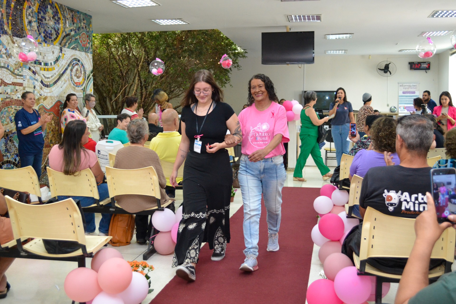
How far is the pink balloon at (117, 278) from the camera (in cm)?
214.8
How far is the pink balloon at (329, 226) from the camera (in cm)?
302.1
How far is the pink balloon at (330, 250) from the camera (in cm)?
306.2
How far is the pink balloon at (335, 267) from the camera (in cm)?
236.3
